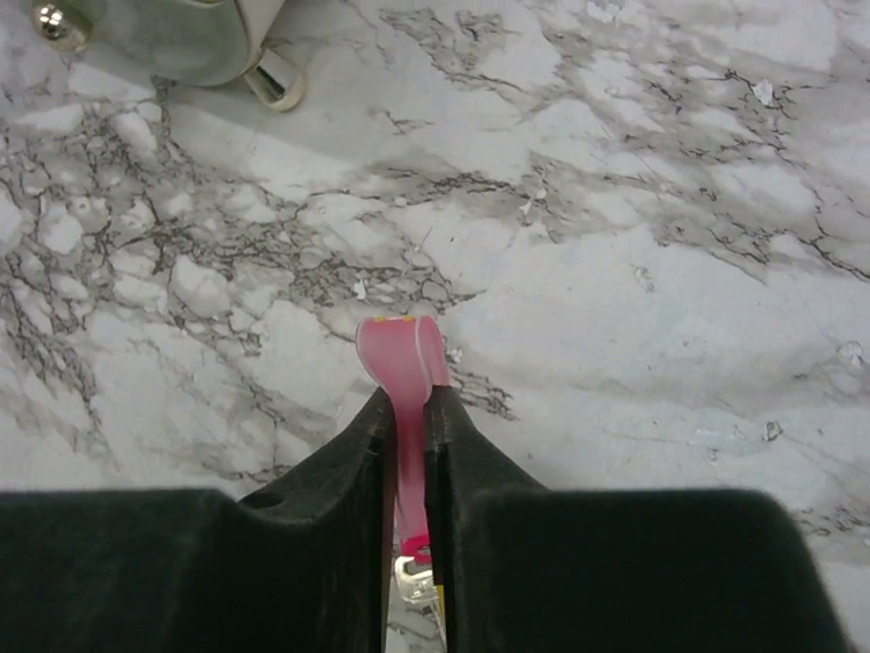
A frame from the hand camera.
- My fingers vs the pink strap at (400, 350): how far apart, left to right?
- 2 mm left
